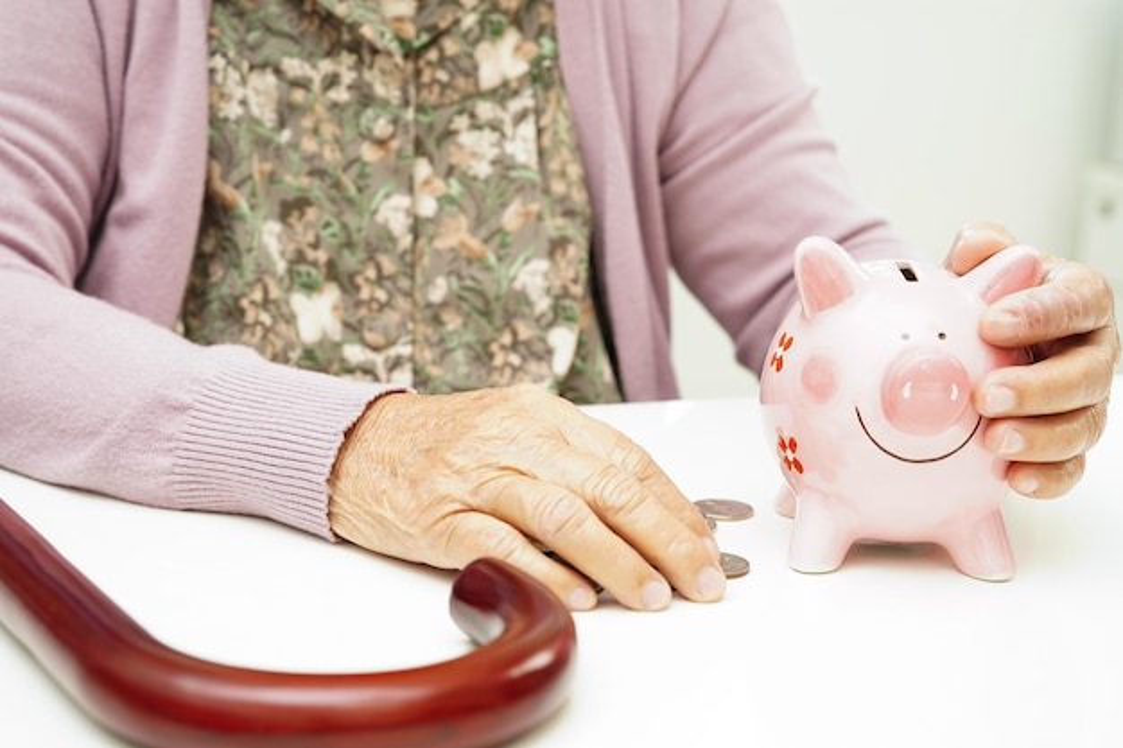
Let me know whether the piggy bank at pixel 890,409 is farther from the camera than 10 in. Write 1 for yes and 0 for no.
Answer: 1
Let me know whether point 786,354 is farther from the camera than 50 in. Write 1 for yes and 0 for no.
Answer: 0
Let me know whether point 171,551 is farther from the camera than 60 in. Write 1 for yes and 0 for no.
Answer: 0
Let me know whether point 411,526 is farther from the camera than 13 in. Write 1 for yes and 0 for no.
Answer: 1
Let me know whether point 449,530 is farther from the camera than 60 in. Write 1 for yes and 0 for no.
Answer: 0
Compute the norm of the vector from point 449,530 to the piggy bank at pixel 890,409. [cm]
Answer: about 15.8 cm
